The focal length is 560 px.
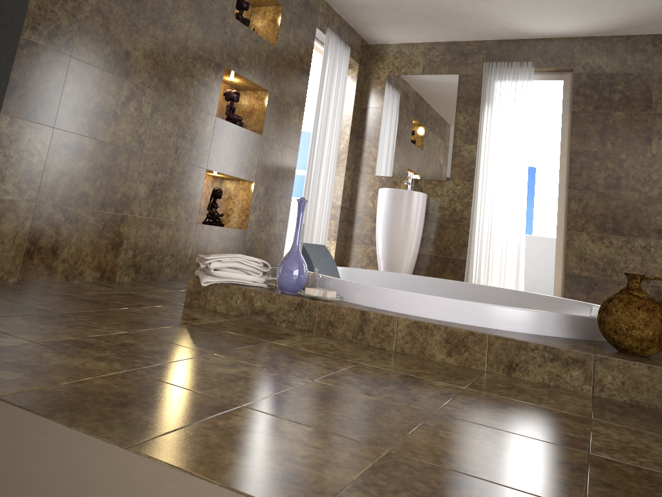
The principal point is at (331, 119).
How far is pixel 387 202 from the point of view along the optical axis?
5.13 metres

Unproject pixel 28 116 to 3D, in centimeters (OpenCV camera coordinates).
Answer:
(-137, -1, 254)

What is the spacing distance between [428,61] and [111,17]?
11.7 feet

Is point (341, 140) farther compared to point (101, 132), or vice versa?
point (341, 140)

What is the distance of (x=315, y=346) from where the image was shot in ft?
6.42

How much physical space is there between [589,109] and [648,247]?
1252 mm

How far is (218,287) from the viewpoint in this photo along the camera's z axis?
246 centimetres

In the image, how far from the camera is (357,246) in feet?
18.4

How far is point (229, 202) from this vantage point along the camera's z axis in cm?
424

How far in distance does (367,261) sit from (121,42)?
3.45 meters

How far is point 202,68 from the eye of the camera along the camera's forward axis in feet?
11.9

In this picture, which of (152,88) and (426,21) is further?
(426,21)

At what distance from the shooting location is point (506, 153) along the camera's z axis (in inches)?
205

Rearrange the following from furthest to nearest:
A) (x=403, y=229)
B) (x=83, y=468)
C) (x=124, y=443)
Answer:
1. (x=403, y=229)
2. (x=124, y=443)
3. (x=83, y=468)

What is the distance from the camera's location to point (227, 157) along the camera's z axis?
388 centimetres

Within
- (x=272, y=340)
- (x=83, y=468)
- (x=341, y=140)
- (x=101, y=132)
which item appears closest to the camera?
(x=83, y=468)

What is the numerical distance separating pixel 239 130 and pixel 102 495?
330cm

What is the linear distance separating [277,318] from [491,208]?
130 inches

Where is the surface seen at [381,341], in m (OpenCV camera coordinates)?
(0.19, 0.83, 2.10)

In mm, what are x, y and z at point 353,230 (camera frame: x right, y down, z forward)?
(233, 1124, 5670)

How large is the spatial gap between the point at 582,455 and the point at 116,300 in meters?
1.88

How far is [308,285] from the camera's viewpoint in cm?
248
